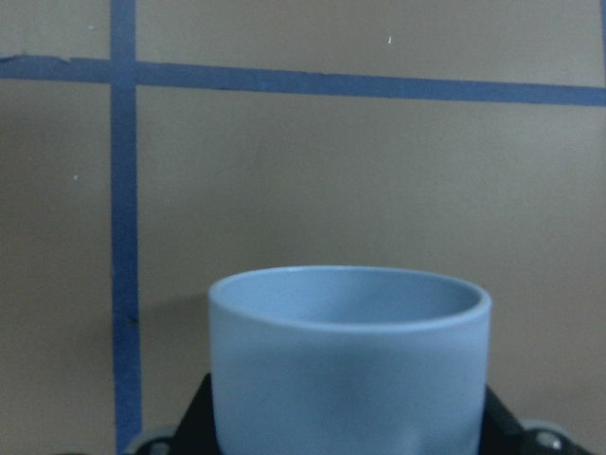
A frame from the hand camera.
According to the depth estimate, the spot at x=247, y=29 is 19 centimeters from the camera.
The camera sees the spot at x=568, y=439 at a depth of 11 centimeters.
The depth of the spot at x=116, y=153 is 18 centimeters.
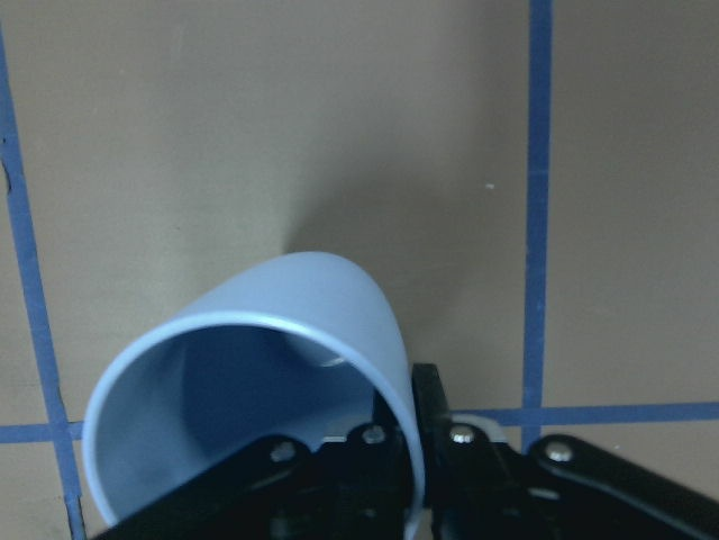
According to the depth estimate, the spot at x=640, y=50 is 23 centimeters from the camera.
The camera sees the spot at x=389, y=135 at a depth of 23 centimeters.
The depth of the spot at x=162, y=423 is 16 centimeters.
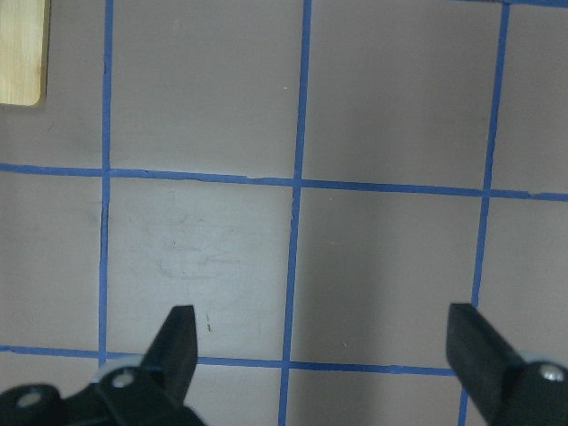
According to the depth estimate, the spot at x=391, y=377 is 55 centimeters from the camera.
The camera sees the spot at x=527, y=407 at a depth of 8 centimeters.
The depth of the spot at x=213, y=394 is 55 centimeters.
